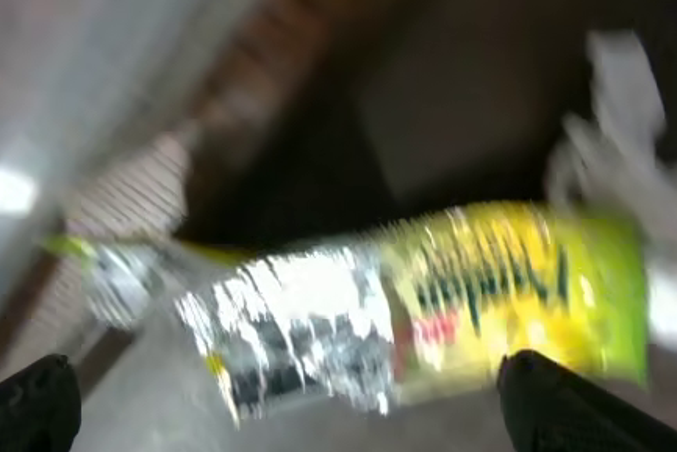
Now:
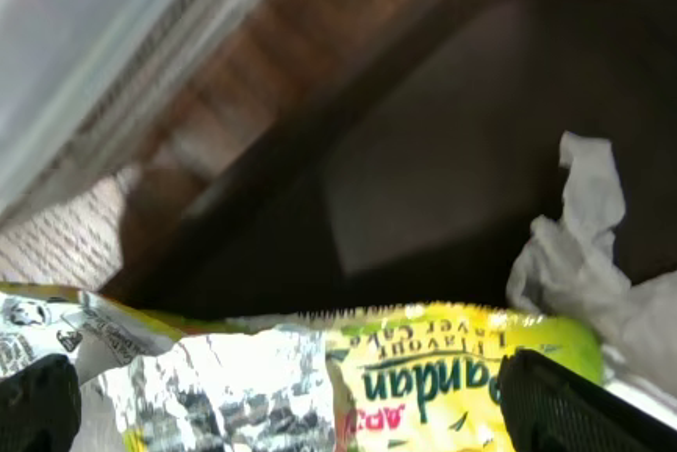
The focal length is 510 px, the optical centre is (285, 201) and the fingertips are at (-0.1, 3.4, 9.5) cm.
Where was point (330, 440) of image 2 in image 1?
[391, 355]
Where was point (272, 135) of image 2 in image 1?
[314, 74]
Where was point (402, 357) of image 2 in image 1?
[453, 273]
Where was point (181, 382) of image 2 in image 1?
[251, 306]
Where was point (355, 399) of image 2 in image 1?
[411, 313]
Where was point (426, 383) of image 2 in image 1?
[476, 295]
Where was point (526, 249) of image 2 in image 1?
[559, 146]
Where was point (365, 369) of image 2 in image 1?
[418, 286]
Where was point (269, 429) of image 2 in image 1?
[335, 349]
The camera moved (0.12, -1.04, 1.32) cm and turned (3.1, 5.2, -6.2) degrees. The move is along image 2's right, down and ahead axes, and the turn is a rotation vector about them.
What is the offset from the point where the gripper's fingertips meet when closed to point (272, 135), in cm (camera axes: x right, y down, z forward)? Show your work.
In image 1: (314, 74)
Lens distortion: small
Without the rotation = (314, 74) rotated by (-3.1, -5.2, 6.2) degrees = (280, 104)
Disparity in y = 104 - 135 = -31 px
Pixels from centre = 104 - 201 = -97 px
Depth = (focal length * move down - pixels from centre * move ahead) / disparity = (510 * (-1.04) - (-97) * 1.32) / (-31) = (-530.4 - (-128.04)) / (-31) = -402.36 / (-31) = 13.0 cm
Right of the camera = (x - centre x) * depth / focal length = (272 - 285) * 13.0 / 510 = -0.3 cm
Down from the camera = (y - centre y) * depth / focal length = (135 - 201) * 13.0 / 510 = -1.7 cm
From the fingertips = (right, down, depth) - fingertips = (-0.3, -1.7, 13.0) - (-0.1, 3.4, 9.5) = (-0.2, -5.1, 3.5) cm
Between the fingers? no
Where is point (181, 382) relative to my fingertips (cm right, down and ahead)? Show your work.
In image 1: (251, 306)
Lens distortion: small
Without the rotation = (251, 306) rotated by (-3.1, -5.2, 6.2) degrees = (190, 329)
Disparity in y = 329 - 382 = -53 px
Pixels from centre = 329 - 201 = 128 px
Depth = (focal length * move down - pixels from centre * move ahead) / disparity = (510 * (-1.04) - 128 * 1.32) / (-53) = (-530.4 - 168.96) / (-53) = -699.36 / (-53) = 13.2 cm
Right of the camera = (x - centre x) * depth / focal length = (181 - 285) * 13.2 / 510 = -2.7 cm
Down from the camera = (y - centre y) * depth / focal length = (382 - 201) * 13.2 / 510 = 4.7 cm
From the fingertips = (right, down, depth) - fingertips = (-2.7, 4.7, 13.2) - (-0.1, 3.4, 9.5) = (-2.6, 1.3, 3.7) cm
Between the fingers? no
